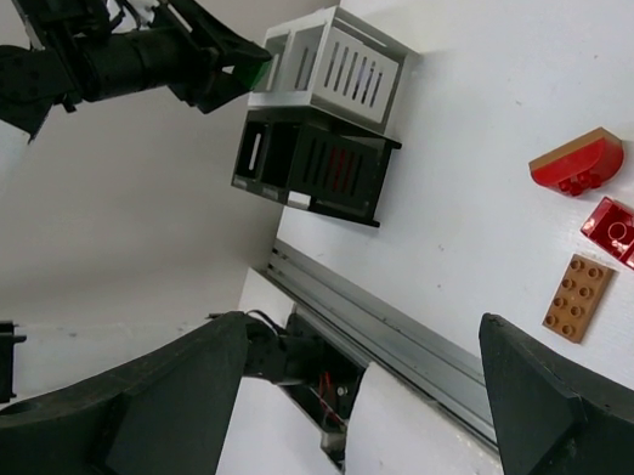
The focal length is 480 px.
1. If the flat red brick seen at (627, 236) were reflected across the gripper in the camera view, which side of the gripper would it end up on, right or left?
left
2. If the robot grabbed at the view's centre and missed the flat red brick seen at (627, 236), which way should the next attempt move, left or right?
right
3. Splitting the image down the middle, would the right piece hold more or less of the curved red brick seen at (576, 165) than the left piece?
more
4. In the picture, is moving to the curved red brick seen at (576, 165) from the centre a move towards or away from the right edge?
towards
